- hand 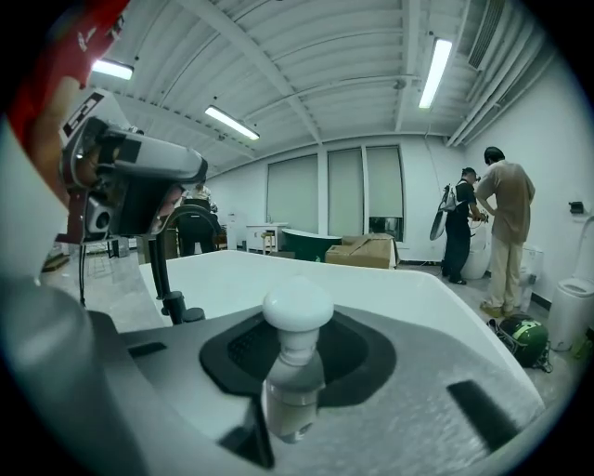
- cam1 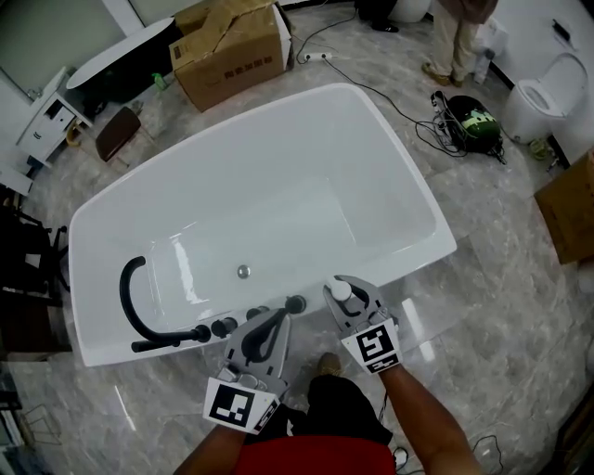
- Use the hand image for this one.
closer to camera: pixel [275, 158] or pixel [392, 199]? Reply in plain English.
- Looks like pixel [392, 199].
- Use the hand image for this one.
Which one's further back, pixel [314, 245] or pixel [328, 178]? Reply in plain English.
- Pixel [328, 178] lies farther out.
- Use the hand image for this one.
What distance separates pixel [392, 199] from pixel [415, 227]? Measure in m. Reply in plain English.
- 0.7 m
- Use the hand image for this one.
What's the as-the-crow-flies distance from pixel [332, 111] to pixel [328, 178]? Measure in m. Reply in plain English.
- Roughly 1.5 m.
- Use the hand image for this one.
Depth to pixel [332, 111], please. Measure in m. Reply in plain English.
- Depth: 2.1 m.
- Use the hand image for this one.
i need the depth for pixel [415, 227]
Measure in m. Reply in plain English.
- Close to 2.3 m.
